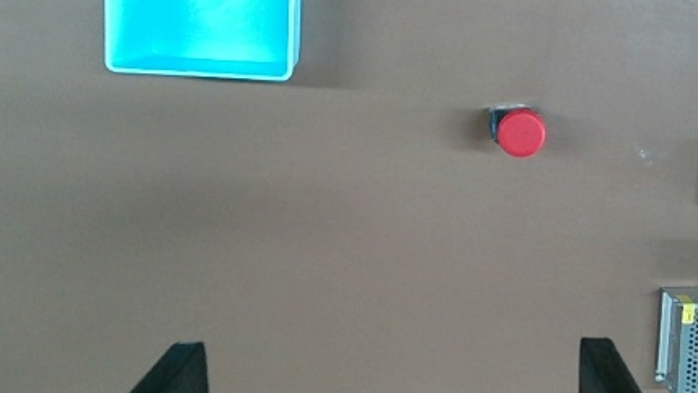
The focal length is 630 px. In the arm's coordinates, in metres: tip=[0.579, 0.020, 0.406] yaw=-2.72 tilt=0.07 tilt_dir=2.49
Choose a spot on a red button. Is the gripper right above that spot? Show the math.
Red button: at (521, 132)
Going straight down, the gripper lands at: (411, 118)
Error right in the image ≈ 0.087 m
Error up in the image ≈ -0.003 m
Image right, in the arm's axes = (cos(yaw), sin(yaw)) = (cos(-2.72), sin(-2.72)) = (-0.912, -0.409)
Image up, in the arm's axes = (-sin(yaw), cos(yaw)) = (0.409, -0.912)
Move = error right × image right + error up × image up = 0.087 × (-0.912, -0.409) + (-0.003) × (0.409, -0.912) = (-0.081, -0.033) m
Goal = tip + move = (0.579, 0.020) + (-0.081, -0.033) = (0.498, -0.013) m
Distance to move = √((-0.081)² + (-0.033)²) = 0.087 m
Lined up (within 0.02 m)? 0.087 ≥ 0.02, so no
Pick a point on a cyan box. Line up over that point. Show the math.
Cyan box: at (199, 62)
Going straight down, the gripper lands at: (411, 118)
Error right in the image ≈ -0.179 m
Error up in the image ≈ 0.057 m
Image right, in the arm's axes = (cos(yaw), sin(yaw)) = (cos(-2.72), sin(-2.72)) = (-0.912, -0.409)
Image up, in the arm's axes = (-sin(yaw), cos(yaw)) = (0.409, -0.912)
Move = error right × image right + error up × image up = -0.179 × (-0.912, -0.409) + 0.057 × (0.409, -0.912) = (0.187, 0.021) m
Goal = tip + move = (0.579, 0.020) + (0.187, 0.021) = (0.766, 0.041) m
Distance to move = √(0.187² + 0.021²) = 0.188 m
Already lined up (within 0.02 m)? 0.188 ≥ 0.02, so no
